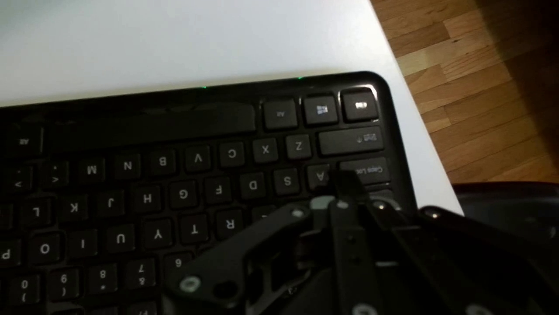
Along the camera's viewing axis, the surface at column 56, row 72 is 200 mm out.
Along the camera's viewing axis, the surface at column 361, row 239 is 98 mm out.
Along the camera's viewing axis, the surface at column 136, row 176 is 174 mm out.
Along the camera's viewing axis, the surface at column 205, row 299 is 83 mm out.
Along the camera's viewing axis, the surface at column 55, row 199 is 172 mm out.
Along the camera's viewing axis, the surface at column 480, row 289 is 75 mm out.
